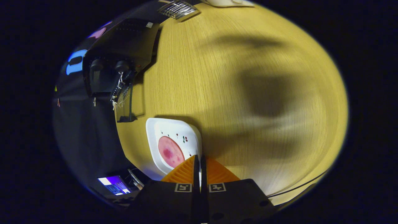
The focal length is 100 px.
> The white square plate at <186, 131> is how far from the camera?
Estimated at 0.160 m.
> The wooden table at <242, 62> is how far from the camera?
Estimated at 0.109 m.
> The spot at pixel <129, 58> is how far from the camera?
Estimated at 0.138 m.
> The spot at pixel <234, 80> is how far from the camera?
Estimated at 0.120 m.
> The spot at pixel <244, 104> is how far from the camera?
Estimated at 0.119 m.
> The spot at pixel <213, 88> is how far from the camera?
Estimated at 0.137 m.
